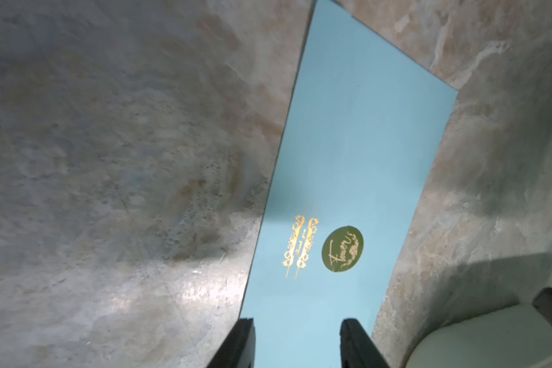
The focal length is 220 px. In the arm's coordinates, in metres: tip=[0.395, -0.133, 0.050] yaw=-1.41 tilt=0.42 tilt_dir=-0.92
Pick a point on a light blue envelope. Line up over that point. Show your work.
Light blue envelope: pixel (371, 107)
Where the gripper would land: (271, 274)
Offset right in the picture: about 0.061 m
Offset up in the picture: about 0.088 m
Picture right, in the arm's axes = (cos(yaw), sin(yaw)) = (cos(-1.41), sin(-1.41)) = (0.160, -0.987)
Picture up, in the arm's axes = (-sin(yaw), cos(yaw)) = (0.987, 0.160)
Move = offset right * picture right + offset up * picture up = 0.061 * (0.160, -0.987) + 0.088 * (0.987, 0.160) = (0.097, -0.046) m
New position = tip + move = (0.395, -0.133) + (0.097, -0.046) = (0.492, -0.179) m
Distance to move = sqrt(0.097^2 + (-0.046)^2) = 0.107 m
Lined up before the move (within 0.02 m)? 0.107 >= 0.02, so no
